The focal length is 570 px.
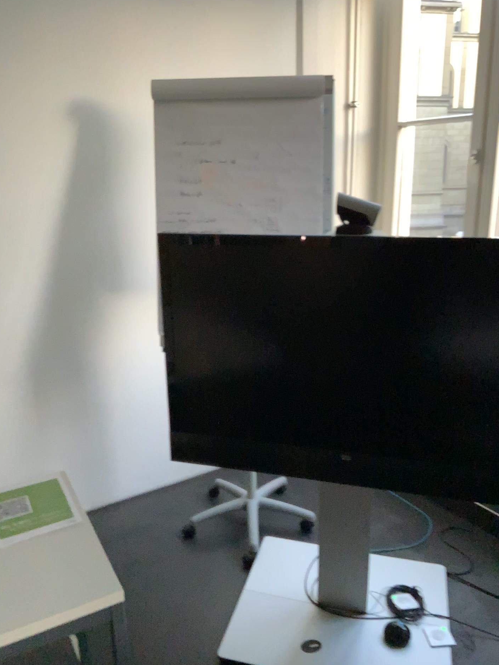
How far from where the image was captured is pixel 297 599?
2139mm

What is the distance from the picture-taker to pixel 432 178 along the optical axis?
137 inches

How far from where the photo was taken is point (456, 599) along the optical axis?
2.17m

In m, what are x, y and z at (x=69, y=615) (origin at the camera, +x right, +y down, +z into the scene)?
(-0.37, 0.59, 1.19)

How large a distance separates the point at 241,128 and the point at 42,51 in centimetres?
83

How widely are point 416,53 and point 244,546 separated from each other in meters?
2.79

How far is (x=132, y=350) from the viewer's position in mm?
2756

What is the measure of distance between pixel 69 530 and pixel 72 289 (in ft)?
4.35

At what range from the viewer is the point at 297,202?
2.28m

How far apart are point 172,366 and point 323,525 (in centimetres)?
78

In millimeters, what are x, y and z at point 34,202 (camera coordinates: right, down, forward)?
(-884, -537, 2335)

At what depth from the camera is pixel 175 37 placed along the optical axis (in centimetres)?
249

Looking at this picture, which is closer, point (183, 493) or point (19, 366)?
point (19, 366)

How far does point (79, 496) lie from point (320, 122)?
206 cm

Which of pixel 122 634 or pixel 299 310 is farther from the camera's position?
pixel 299 310

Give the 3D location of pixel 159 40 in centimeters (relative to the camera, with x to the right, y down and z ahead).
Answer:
(-39, -127, 246)

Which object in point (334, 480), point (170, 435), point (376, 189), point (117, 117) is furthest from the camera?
point (376, 189)

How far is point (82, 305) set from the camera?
2554mm

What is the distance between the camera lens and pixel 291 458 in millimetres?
1960

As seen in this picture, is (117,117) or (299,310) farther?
(117,117)

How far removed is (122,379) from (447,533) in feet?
5.44

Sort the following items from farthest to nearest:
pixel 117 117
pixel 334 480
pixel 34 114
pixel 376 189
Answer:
pixel 376 189 → pixel 117 117 → pixel 34 114 → pixel 334 480

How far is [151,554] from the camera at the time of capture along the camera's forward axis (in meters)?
2.46
